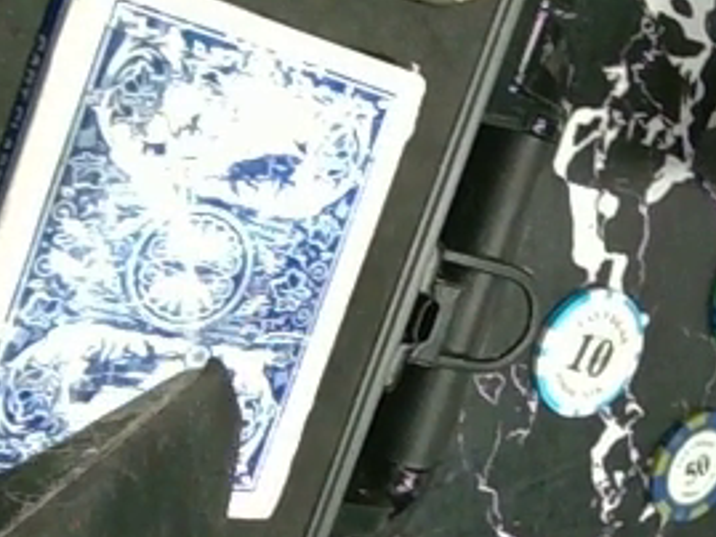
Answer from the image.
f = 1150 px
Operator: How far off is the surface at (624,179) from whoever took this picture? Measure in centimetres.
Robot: 32.3
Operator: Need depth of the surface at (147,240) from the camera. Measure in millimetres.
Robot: 196
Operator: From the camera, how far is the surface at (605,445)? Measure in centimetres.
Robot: 35.4
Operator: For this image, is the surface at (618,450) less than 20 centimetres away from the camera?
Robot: No.
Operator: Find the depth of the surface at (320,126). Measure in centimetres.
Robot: 20.5
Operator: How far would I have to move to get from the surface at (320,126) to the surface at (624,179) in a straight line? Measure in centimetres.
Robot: 14.4
